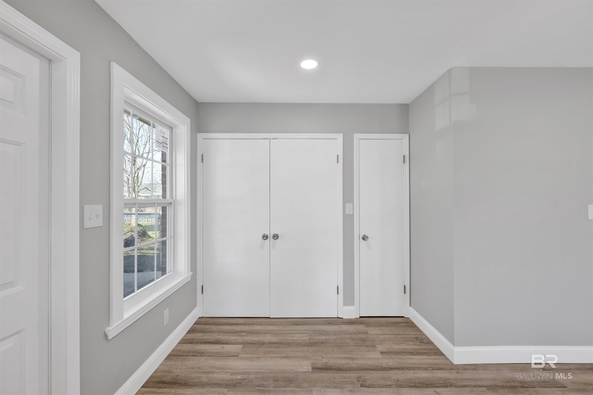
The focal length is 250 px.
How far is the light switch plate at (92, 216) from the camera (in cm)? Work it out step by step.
Edge pixels: (92, 205), (92, 227)
True size ≈ 12.5 cm
Size in pixels = 227 - 205 = 22 px
Depth = focal length * true size / size in pixels = 250 * 12.5 / 22 = 142.0 cm
